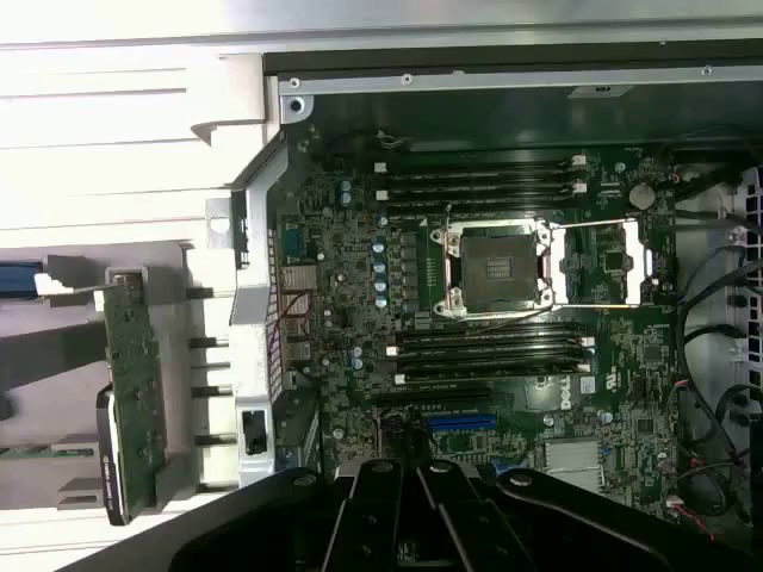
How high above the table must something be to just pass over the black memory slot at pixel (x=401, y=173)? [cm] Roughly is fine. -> 2cm
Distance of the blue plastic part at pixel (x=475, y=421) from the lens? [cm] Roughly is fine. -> 36cm
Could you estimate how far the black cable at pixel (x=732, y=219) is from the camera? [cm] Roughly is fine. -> 38cm
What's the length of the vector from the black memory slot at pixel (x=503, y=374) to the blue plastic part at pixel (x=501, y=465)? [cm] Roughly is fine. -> 7cm
